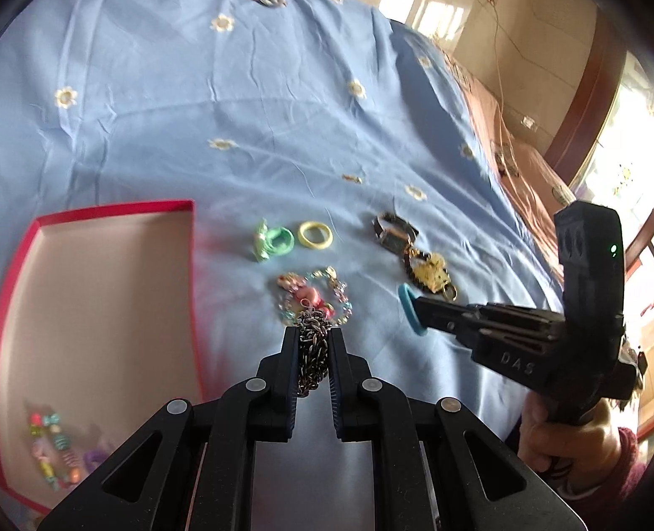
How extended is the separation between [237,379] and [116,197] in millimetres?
266

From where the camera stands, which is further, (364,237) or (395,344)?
(364,237)

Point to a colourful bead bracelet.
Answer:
(51, 446)

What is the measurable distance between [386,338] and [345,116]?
0.47 m

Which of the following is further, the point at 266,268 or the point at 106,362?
the point at 266,268

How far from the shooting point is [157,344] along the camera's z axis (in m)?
0.16

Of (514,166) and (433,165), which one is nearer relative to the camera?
(433,165)

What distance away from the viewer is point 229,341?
182 millimetres

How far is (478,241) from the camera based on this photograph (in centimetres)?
38.4

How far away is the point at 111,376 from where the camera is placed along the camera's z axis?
12.8 cm

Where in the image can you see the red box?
(20,264)

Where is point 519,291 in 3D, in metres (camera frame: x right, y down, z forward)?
(0.311, 0.040, 0.330)

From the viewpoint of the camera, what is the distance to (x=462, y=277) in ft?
1.02

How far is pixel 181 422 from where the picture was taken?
0.06m

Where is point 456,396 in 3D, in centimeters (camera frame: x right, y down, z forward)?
(11.9, 11.6, 19.2)

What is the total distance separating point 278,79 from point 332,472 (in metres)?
0.58

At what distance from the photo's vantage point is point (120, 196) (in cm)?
23.5

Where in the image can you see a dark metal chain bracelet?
(312, 351)

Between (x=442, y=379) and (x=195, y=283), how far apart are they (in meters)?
0.24

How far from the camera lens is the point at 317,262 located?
0.26 m
